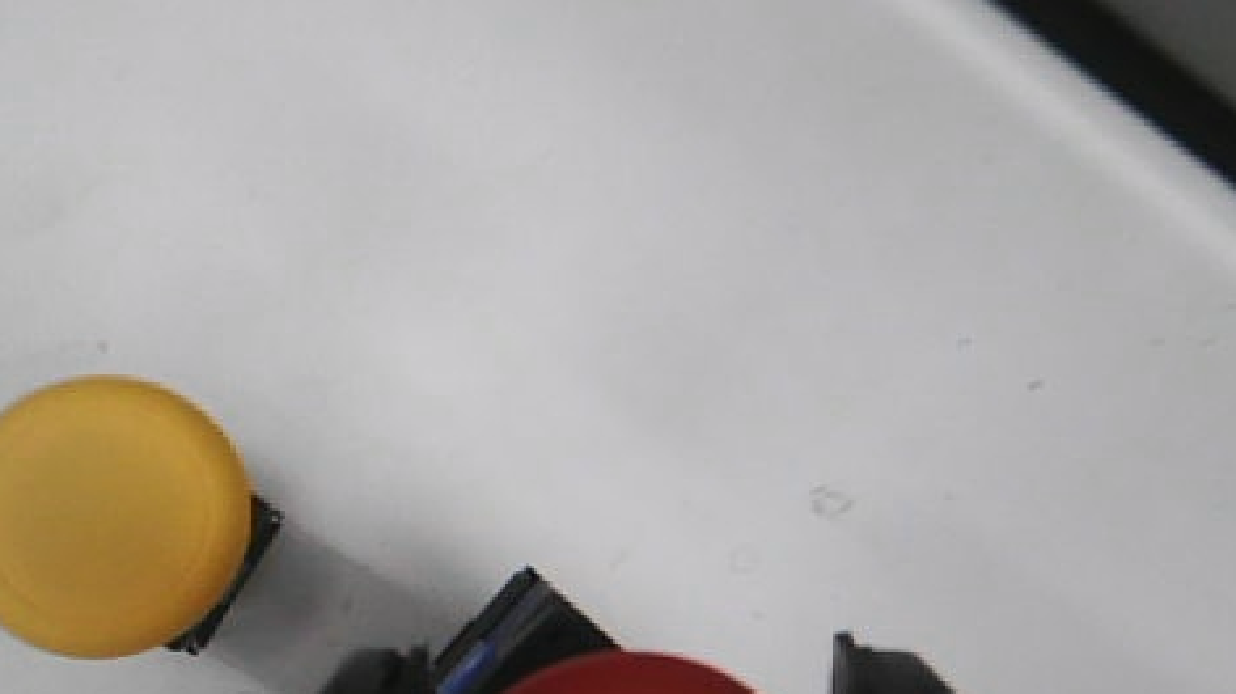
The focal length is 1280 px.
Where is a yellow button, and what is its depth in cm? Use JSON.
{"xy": [106, 501], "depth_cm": 17.4}
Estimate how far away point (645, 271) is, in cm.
27.5
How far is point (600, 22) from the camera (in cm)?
27.7
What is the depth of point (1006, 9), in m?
0.30
